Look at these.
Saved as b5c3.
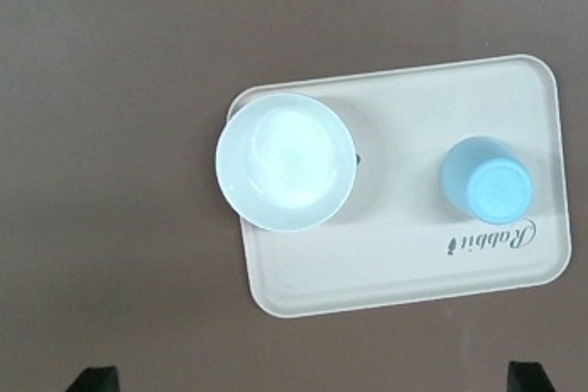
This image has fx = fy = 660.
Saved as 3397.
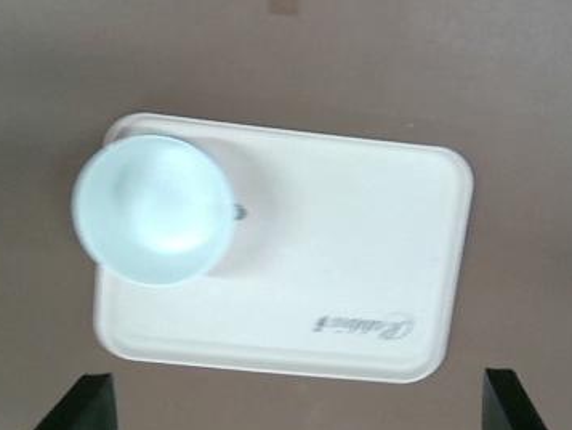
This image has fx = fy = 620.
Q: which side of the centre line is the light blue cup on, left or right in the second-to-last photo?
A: right
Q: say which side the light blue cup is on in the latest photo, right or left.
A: left
